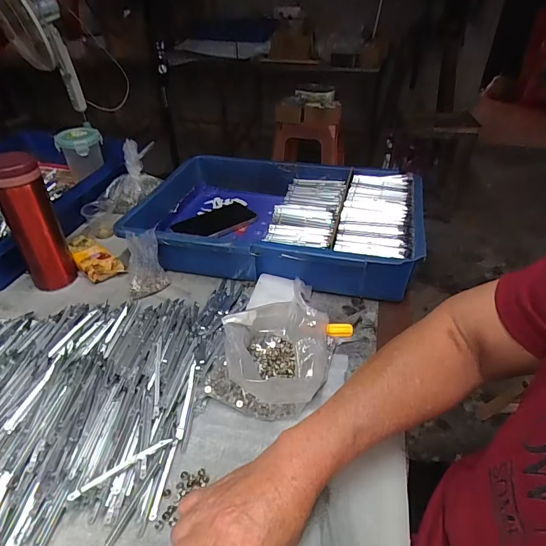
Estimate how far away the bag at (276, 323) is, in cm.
42.9
